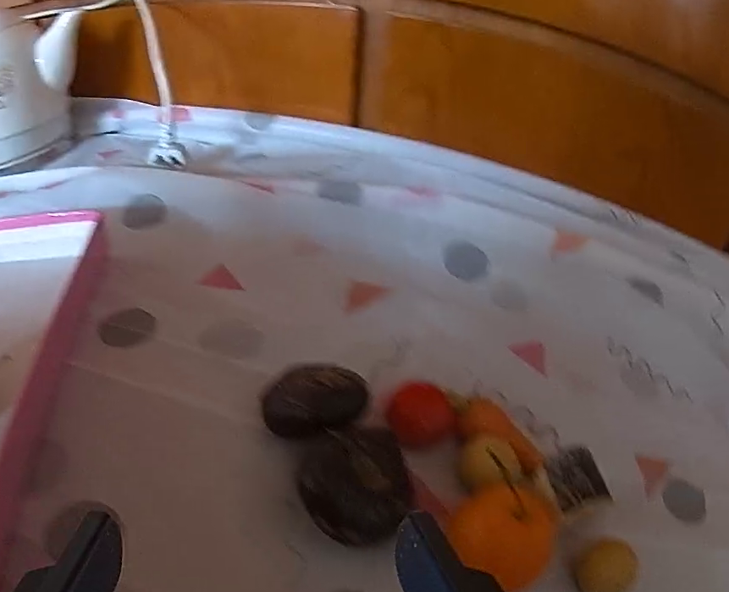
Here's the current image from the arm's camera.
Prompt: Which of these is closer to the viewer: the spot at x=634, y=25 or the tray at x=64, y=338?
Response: tray at x=64, y=338

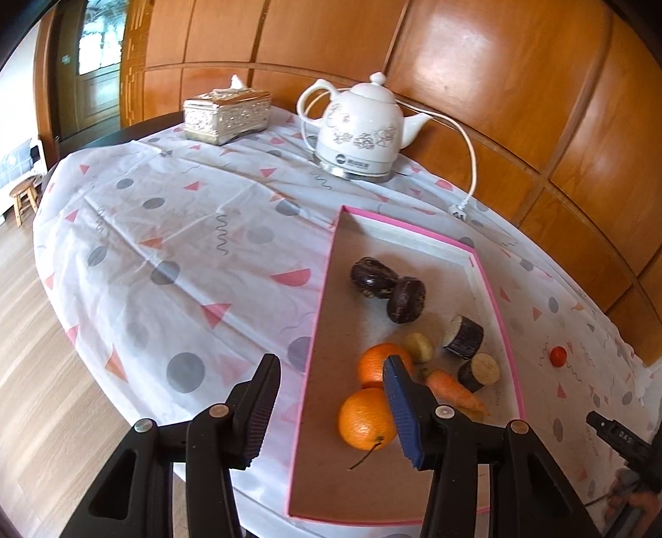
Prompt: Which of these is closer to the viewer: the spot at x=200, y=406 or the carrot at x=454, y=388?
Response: spot at x=200, y=406

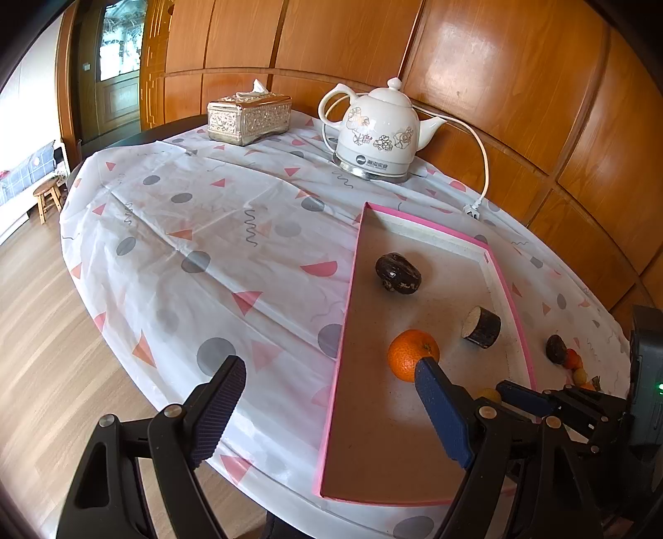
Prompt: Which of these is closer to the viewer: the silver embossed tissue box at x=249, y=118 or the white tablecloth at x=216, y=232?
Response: white tablecloth

